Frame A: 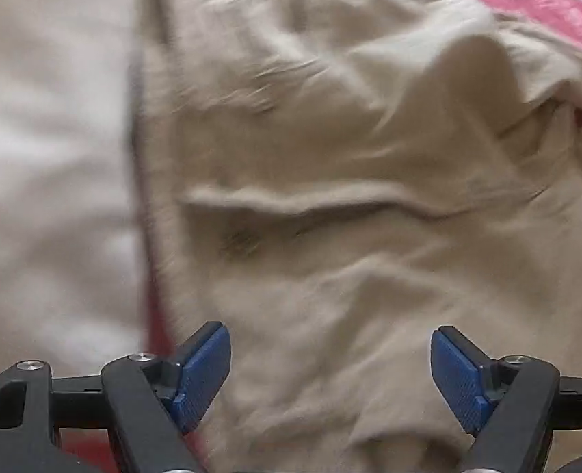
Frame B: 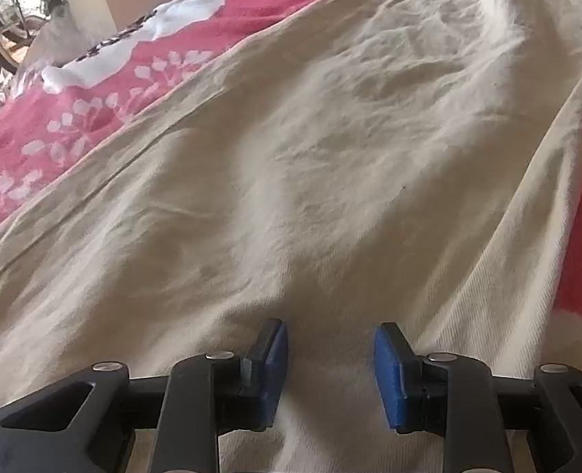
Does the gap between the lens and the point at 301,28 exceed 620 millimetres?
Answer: No.
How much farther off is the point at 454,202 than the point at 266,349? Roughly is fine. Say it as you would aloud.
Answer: Seventy-three millimetres.
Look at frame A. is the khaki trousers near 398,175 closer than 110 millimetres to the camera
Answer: No.
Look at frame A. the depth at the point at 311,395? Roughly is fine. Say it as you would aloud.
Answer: Two hundred five millimetres.
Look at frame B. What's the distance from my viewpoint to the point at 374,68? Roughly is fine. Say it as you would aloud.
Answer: Two hundred eighty-two millimetres.
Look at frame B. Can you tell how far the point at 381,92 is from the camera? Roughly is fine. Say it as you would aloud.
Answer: Two hundred sixty-three millimetres.
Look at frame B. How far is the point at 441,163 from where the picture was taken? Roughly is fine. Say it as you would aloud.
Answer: Two hundred eleven millimetres.
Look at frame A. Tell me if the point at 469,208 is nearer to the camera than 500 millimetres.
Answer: Yes.
